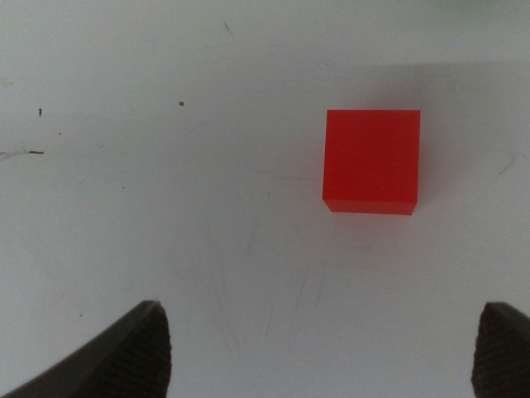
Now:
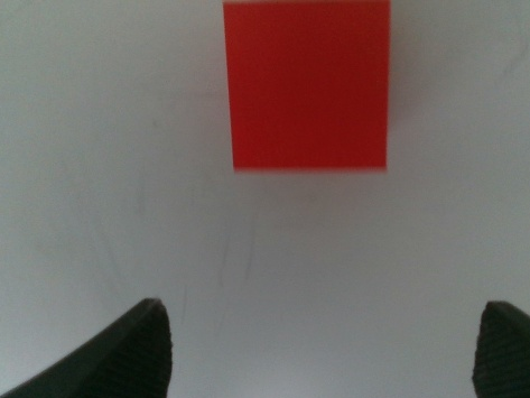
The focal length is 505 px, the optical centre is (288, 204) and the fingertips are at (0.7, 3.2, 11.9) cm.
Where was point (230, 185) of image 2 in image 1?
[312, 237]
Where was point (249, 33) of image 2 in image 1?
[339, 126]
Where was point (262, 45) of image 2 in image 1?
[346, 132]
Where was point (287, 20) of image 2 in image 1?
[361, 120]
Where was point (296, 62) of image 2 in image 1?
[364, 141]
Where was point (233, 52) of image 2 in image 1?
[329, 135]
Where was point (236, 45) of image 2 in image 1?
[332, 132]
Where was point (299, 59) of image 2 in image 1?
[366, 140]
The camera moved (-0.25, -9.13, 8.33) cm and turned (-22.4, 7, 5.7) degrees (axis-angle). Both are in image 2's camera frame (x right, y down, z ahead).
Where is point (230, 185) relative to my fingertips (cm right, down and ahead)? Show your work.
In image 1: (312, 237)
Lens distortion: small
With the camera's turn undone = (312, 237) rotated by (22.4, -7, -5.7) degrees = (242, 34)
Shift in y = 34 − 185 = -151 px
Pixels from centre = 34 − 204 = -170 px
Depth = (focal length × move down − pixels from centre × move ahead) / shift = (505 × (-9.13) − (-170) × 8.33) / (-151) = (-4610.65 − (-1416.1)) / (-151) = -3194.55 / (-151) = 21.2 cm
Right of the camera = (x − centre x) × depth / focal length = (230 − 288) × 21.2 / 505 = -2.4 cm
Down from the camera = (y − centre y) × depth / focal length = (185 − 204) × 21.2 / 505 = -0.8 cm
From the fingertips = (right, down, depth) − fingertips = (-2.4, -0.8, 21.2) − (0.7, 3.2, 11.9) = (-3.1, -4.0, 9.3) cm
Would the fingertips close on that exact spot? no
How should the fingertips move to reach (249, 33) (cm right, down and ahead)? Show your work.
In image 1: (339, 126)
Lens distortion: small
With the camera's turn undone = (339, 126) rotated by (22.4, -7, -5.7) degrees = (259, -103)
Shift in y = -103 − 33 = -136 px
Pixels from centre = -103 − 204 = -307 px
Depth = (focal length × move down − pixels from centre × move ahead) / shift = (505 × (-9.13) − (-307) × 8.33) / (-136) = (-4610.65 − (-2557.31)) / (-136) = -2053.34 / (-136) = 15.1 cm
Right of the camera = (x − centre x) × depth / focal length = (249 − 288) × 15.1 / 505 = -1.2 cm
Down from the camera = (y − centre y) × depth / focal length = (33 − 204) × 15.1 / 505 = -5.1 cm
From the fingertips = (right, down, depth) − fingertips = (-1.2, -5.1, 15.1) − (0.7, 3.2, 11.9) = (-1.9, -8.3, 3.2) cm
Would the fingertips close on that exact spot? no
